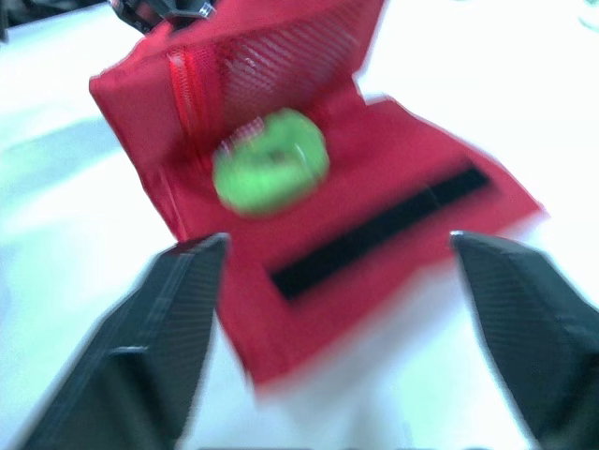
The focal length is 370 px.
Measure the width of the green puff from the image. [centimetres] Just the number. 4.4
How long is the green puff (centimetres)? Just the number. 6.9
